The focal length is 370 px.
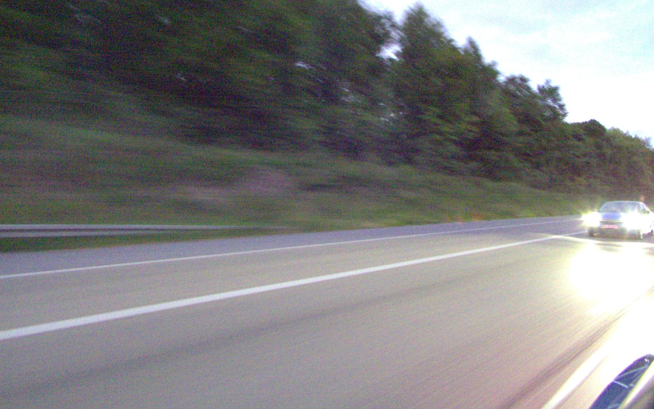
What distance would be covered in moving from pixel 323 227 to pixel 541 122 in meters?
51.9

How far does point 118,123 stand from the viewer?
17.4m

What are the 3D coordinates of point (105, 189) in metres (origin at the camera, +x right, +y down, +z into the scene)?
(-7.67, -0.50, 12.82)

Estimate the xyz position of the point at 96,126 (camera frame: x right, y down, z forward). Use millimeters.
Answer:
(-10731, -3497, 17239)

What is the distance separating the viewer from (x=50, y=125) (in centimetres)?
1525

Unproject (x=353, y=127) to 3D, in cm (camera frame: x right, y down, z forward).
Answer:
(203, -559, 2812)

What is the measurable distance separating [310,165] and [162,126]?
7914 mm

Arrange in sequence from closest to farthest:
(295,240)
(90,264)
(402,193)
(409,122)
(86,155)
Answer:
1. (90,264)
2. (295,240)
3. (86,155)
4. (402,193)
5. (409,122)

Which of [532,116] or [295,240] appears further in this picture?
[532,116]

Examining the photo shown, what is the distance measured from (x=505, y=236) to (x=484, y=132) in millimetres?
31428

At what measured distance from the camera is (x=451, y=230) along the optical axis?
53.9 ft

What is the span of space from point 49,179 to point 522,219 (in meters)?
25.6

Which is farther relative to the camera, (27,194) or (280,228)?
(280,228)

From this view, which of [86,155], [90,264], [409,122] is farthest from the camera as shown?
[409,122]

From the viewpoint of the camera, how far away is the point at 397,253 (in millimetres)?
9831

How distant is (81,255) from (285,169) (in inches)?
461

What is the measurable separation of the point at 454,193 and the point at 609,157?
59.1 m

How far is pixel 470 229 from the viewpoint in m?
17.1

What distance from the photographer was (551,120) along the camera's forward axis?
55212 millimetres

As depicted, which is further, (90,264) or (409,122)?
(409,122)

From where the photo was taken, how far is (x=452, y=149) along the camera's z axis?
111ft

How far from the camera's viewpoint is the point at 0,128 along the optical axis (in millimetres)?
12286

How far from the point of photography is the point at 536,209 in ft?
110
